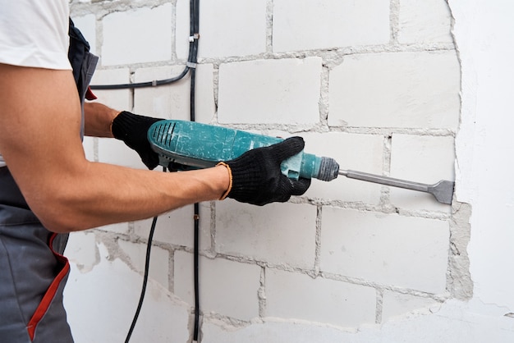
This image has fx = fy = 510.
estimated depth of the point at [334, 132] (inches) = 41.3
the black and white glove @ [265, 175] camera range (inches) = 34.8
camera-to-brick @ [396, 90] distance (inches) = 38.8
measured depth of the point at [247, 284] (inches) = 45.6
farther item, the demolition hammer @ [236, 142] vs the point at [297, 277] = point at [297, 277]
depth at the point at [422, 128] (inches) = 38.3
